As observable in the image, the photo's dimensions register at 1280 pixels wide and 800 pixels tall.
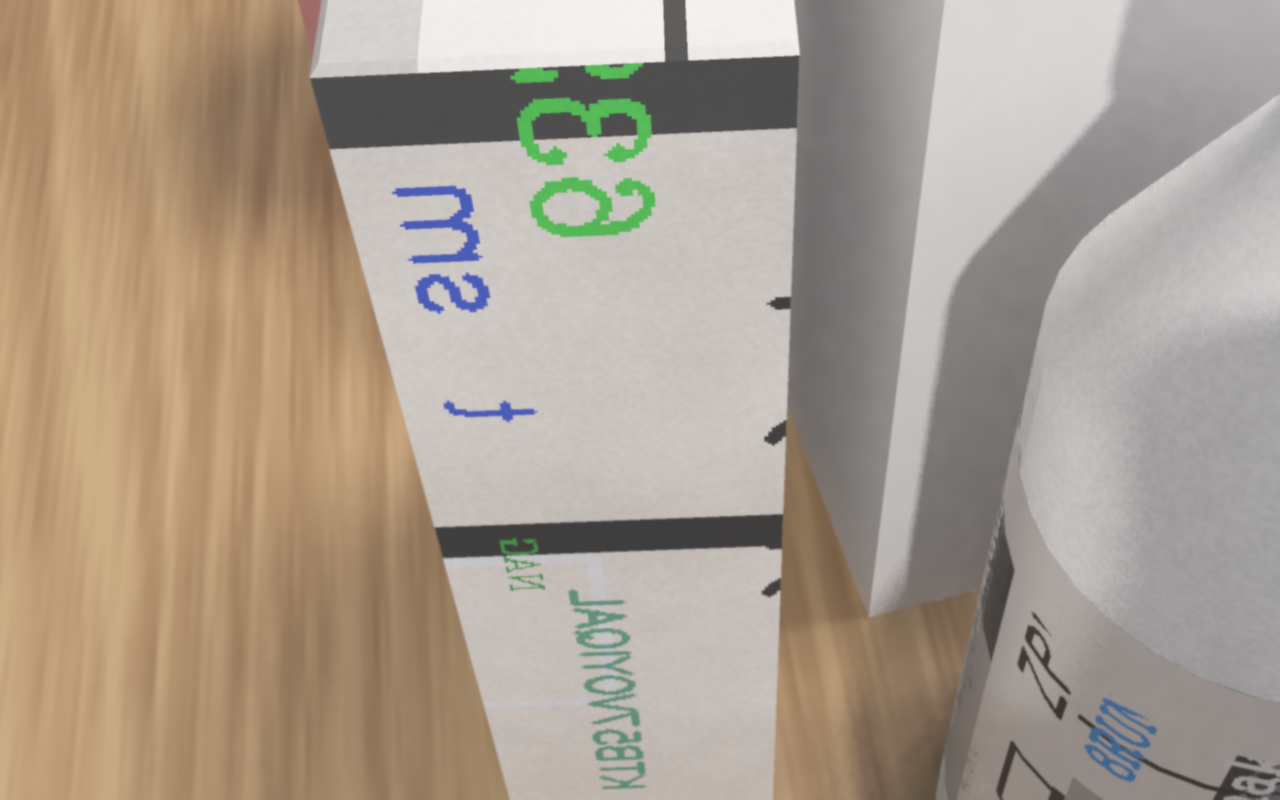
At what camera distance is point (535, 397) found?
171mm

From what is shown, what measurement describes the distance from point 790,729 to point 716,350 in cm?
13.7

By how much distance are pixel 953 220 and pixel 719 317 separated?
6.6 cm

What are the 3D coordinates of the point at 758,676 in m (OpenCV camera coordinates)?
(0.016, 0.037, 0.221)

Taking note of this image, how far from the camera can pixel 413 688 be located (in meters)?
0.29

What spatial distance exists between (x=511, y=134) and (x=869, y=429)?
0.14 m

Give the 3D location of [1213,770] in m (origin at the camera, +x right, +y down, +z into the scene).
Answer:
(0.065, 0.042, 0.187)

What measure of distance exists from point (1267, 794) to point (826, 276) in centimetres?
11.2

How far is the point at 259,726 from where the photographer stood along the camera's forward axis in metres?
0.29

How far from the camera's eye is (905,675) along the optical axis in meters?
0.29

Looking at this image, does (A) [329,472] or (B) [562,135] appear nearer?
(B) [562,135]

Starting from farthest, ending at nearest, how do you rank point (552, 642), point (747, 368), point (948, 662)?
1. point (948, 662)
2. point (552, 642)
3. point (747, 368)

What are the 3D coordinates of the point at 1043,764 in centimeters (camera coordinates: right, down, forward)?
(5.2, 4.7, 21.2)

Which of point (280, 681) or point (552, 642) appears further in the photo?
point (280, 681)

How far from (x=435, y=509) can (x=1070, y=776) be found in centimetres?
8.7

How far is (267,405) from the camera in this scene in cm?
33.4

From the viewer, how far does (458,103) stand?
0.453ft

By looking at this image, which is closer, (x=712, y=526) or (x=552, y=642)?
(x=712, y=526)

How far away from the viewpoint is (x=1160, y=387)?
16.1cm

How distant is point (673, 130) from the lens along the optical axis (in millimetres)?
141

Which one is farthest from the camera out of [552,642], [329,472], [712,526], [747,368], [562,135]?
[329,472]

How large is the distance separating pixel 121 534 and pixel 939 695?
0.511 feet

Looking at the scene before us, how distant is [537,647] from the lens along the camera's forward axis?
214 mm
